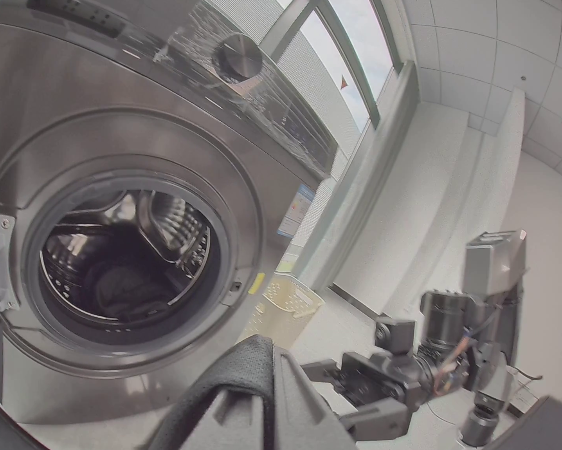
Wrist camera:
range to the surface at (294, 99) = 11.7 inches
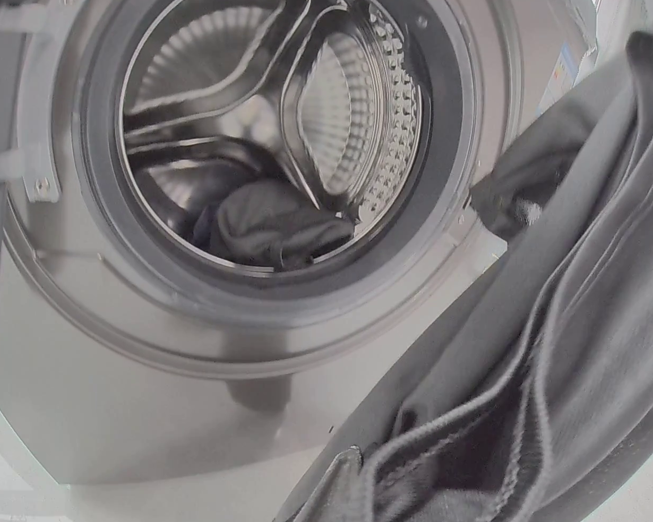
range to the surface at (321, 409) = 14.1 inches
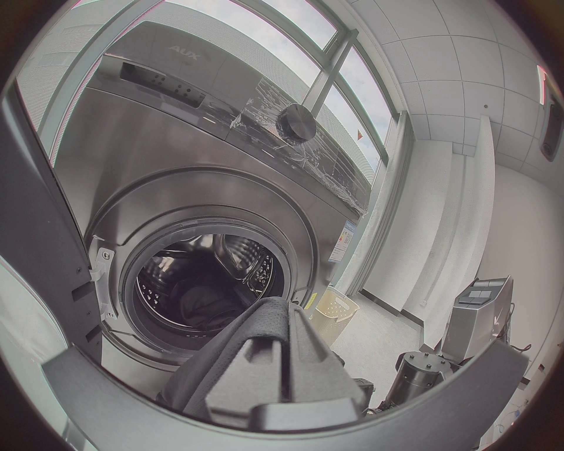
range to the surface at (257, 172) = 8.0 inches
